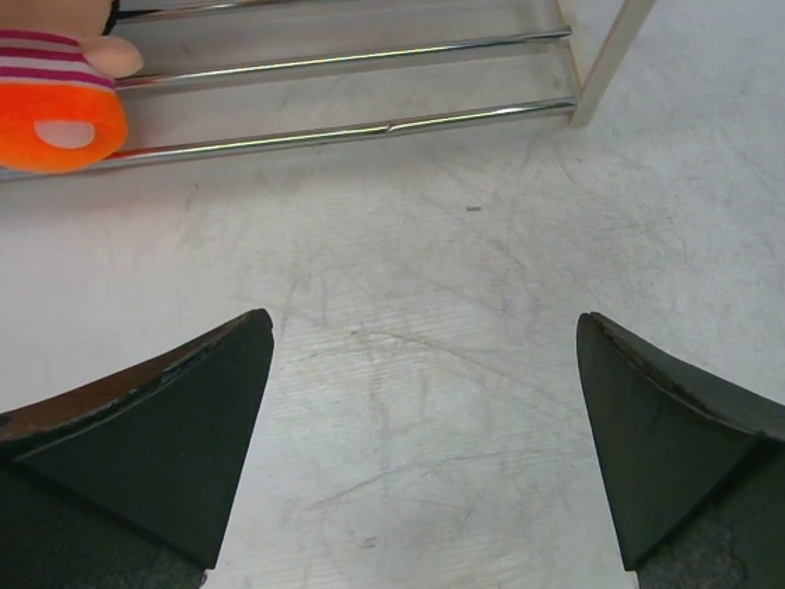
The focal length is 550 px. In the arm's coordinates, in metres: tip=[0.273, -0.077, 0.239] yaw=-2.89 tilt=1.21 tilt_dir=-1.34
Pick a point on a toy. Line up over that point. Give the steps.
Toy: pixel (63, 121)
Spot straight below the gripper: (417, 393)
Error right in the picture ≈ -0.211 m
Error up in the picture ≈ 0.142 m
Picture right, in the arm's axes = (cos(yaw), sin(yaw)) = (cos(-2.89), sin(-2.89)) = (-0.969, -0.249)
Picture up, in the arm's axes = (-sin(yaw), cos(yaw)) = (0.249, -0.969)
Move = error right * picture right + error up * picture up = -0.211 * (-0.969, -0.249) + 0.142 * (0.249, -0.969) = (0.240, -0.085) m
Target = tip + move = (0.273, -0.077) + (0.240, -0.085) = (0.513, -0.162) m
Distance to move = sqrt(0.240^2 + (-0.085)^2) = 0.255 m
Lined up to begin with (within 0.02 m)? 0.255 >= 0.02, so no
